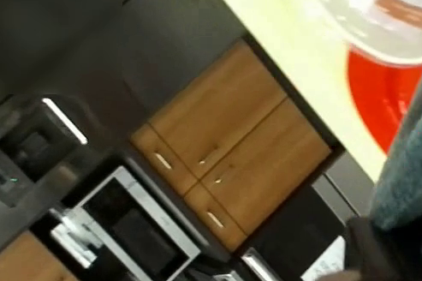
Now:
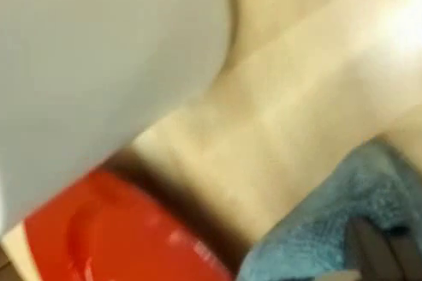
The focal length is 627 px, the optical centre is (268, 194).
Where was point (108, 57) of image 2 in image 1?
out of view
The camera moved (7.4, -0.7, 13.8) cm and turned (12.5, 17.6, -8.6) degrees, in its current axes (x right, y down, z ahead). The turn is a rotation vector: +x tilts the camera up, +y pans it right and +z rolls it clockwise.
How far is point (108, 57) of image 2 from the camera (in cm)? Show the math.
Same point in image 1: out of view, so can't triangulate
Estimated depth: about 19.9 cm
